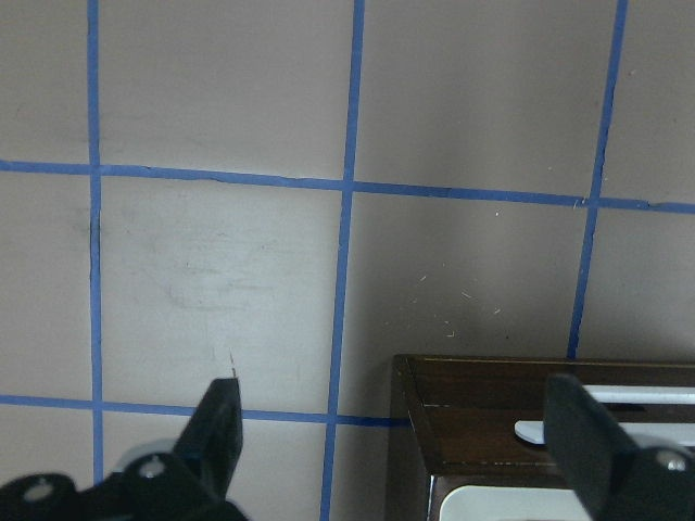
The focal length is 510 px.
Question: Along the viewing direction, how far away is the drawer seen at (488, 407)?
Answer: Looks like 41 centimeters.

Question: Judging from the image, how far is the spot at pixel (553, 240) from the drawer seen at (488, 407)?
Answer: It comes to 18 centimeters.

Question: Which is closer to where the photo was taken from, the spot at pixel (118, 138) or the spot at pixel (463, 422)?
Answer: The spot at pixel (463, 422) is nearer the lens.

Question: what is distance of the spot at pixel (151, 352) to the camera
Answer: The depth is 50 centimeters.

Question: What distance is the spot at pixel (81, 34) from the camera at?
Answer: It's about 46 centimeters away.

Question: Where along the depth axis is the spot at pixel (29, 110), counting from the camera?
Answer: 47 centimeters.

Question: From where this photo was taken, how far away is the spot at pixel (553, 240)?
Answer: It's about 49 centimeters away.

